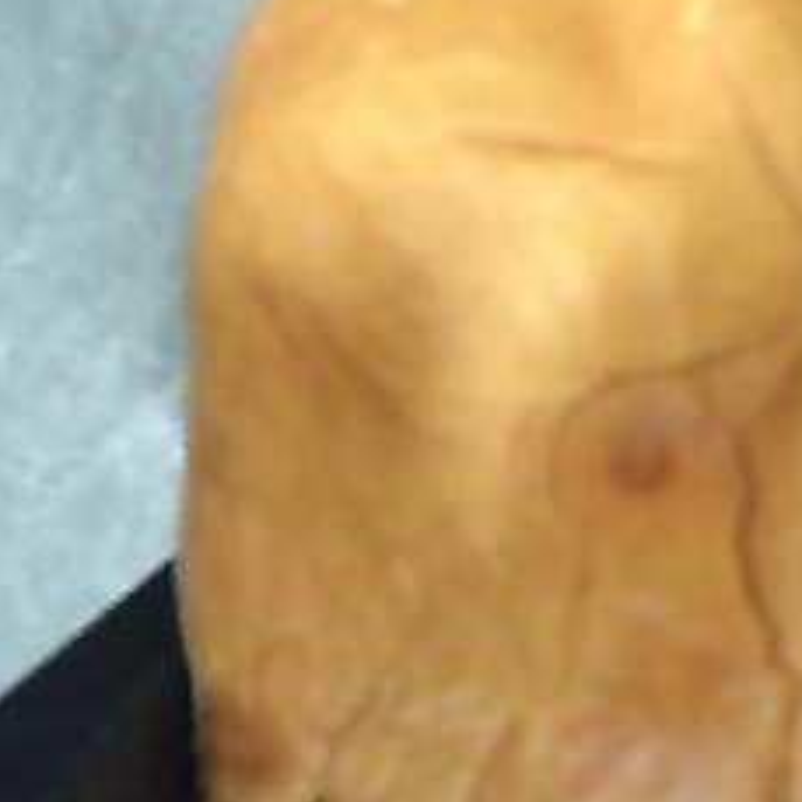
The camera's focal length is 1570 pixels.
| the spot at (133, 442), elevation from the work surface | 0.0 centimeters |
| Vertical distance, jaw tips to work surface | 1.7 centimeters |
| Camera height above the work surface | 12.7 centimeters |
